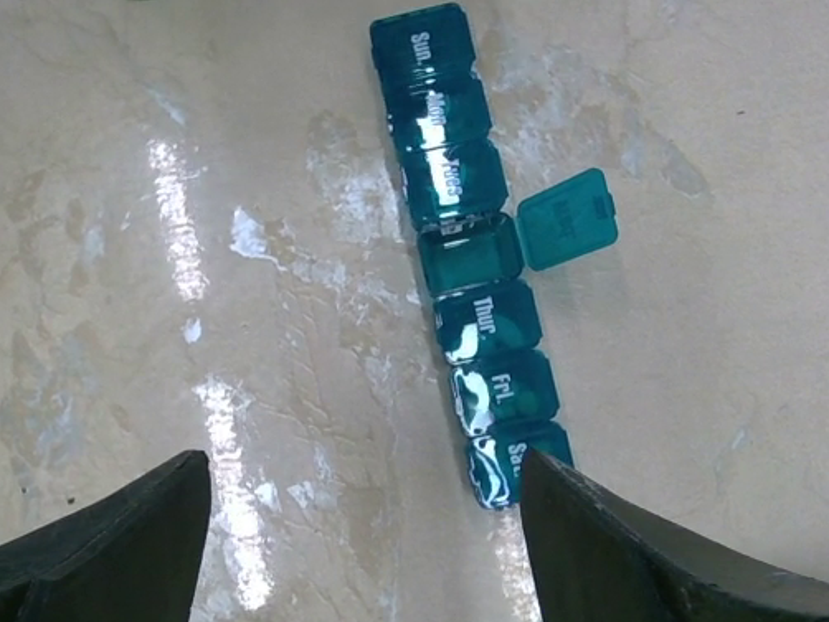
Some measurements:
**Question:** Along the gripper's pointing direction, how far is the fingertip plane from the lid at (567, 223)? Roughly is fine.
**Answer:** 12 cm

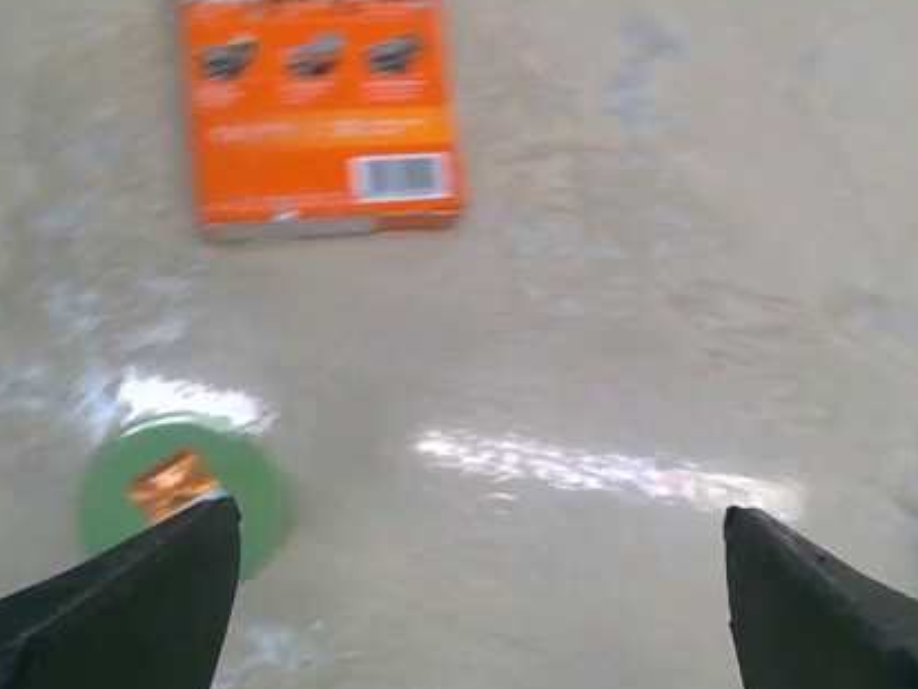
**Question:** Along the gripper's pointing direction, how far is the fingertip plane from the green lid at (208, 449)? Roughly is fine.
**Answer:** 11 cm

